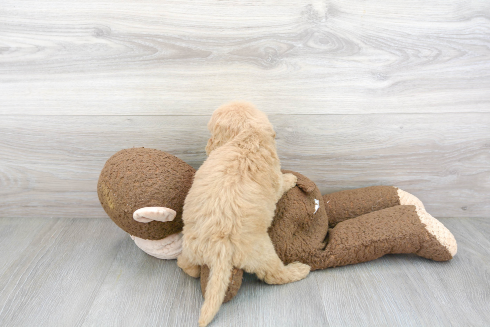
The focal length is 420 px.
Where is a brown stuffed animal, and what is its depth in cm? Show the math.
Position in the image: (292, 222)
Opposite edges: (97, 190), (455, 240)
Size in pixels = √((455 − 97)² + (240 − 190)²) = 361 px
Actual size ≈ 56.0 cm
Distance from the camera = focal length × actual size / size in pixels = 420 × 56.0 / 361 = 65.2 cm
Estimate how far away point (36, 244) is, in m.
0.738
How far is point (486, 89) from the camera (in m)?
0.732
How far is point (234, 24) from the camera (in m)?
0.698
